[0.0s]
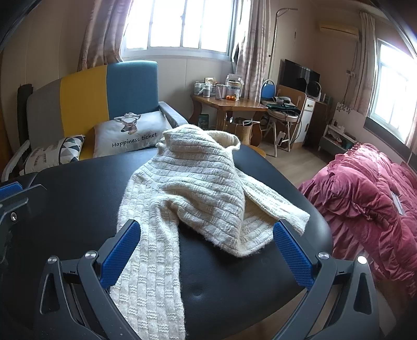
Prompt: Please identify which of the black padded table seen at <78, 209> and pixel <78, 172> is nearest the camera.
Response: The black padded table seen at <78, 209>.

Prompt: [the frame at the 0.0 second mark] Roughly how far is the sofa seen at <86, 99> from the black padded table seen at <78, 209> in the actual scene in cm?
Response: 93.1 centimetres.

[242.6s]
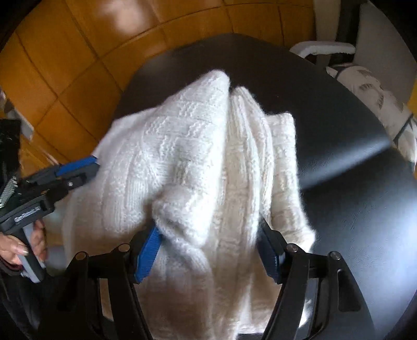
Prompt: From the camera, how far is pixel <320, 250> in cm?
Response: 11.2 centimetres.

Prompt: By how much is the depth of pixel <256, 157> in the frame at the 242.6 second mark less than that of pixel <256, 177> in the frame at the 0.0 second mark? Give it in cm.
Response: 36.1 centimetres.

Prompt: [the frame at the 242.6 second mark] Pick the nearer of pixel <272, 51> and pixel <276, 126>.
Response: Pixel <276, 126>.

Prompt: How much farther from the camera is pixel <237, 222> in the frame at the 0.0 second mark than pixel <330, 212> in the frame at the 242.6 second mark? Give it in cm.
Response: 13.7 centimetres.

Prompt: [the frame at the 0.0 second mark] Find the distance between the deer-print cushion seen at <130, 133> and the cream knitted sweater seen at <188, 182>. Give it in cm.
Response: 70.9 centimetres.

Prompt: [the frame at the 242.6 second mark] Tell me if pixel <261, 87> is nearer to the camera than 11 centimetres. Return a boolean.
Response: False

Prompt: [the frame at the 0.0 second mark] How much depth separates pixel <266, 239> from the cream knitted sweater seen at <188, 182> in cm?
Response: 5.5 centimetres.

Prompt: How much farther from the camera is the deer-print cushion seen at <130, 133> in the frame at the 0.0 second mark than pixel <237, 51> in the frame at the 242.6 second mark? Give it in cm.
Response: 47.6 centimetres.

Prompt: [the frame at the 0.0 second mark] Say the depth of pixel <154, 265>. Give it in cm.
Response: 22.9 centimetres.

